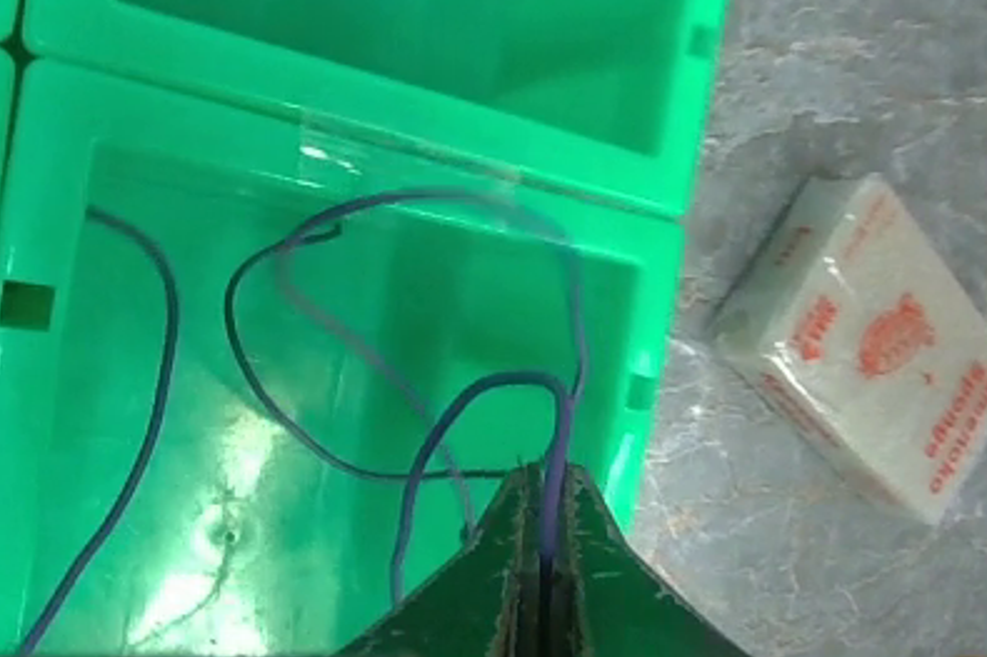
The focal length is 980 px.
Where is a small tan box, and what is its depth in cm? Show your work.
Location: (848, 326)
Opposite edges: (797, 426), (947, 276)
Size in the image = sqrt((947 - 797)^2 + (426 - 276)^2) = 212 px
Actual size ≈ 7.0 cm
Distance = focal length * actual size / size in the image = 980 * 7.0 / 212 = 32.4 cm
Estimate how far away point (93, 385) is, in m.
0.215
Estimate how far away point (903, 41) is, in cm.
33.3
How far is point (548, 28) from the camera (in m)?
0.227
